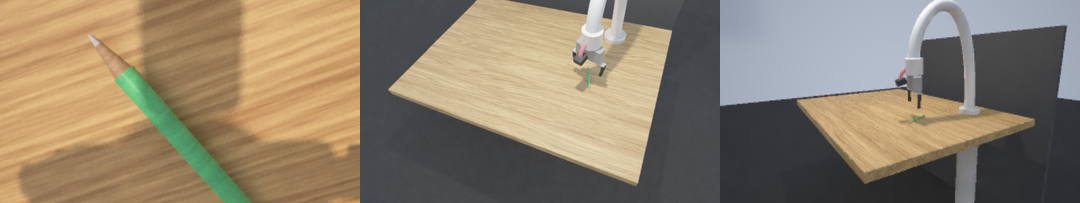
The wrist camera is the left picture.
Compute the depth of the pen at [197, 157] in camera coordinates. Tell me briefly. -> 5.5 in from the camera.
The point at [89, 72]: less than 10 in from camera? Answer yes or no. -> Yes.
Report the depth value at the point at [29, 18]. Tell me briefly. -> About 5.5 in.
Please estimate how far the pen at [197, 157] lies from the point at [29, 18]. Tell me briefly. -> Approximately 3.1 in.
How far is the point at [23, 80] from the point at [83, 110]? Tell me briefly. -> Close to 1.0 in.
The point at [229, 188] is how far from the camera? Answer in a sentence. -> It's 5.6 in away.
